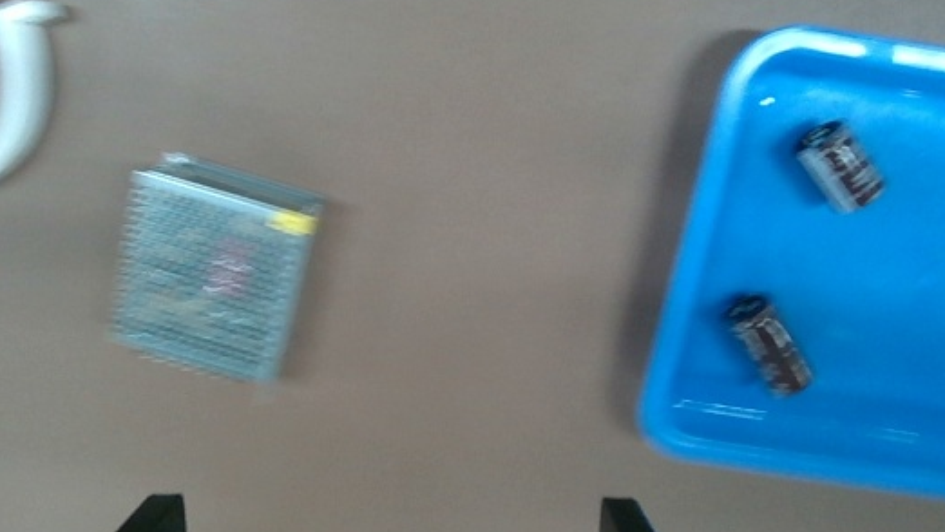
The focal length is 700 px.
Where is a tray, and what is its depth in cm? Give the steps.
Pixel: (703, 283)
Edges: (820, 479), (887, 39)
Apparent size = sqrt((887 - 820)**2 + (479 - 39)**2) = 445 px
Actual size ~ 26.7 cm
Distance from the camera = focal length * actual size / apparent size = 700 * 26.7 / 445 = 42.0 cm
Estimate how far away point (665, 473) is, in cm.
48.3
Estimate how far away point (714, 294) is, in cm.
44.3
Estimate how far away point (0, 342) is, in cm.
47.1
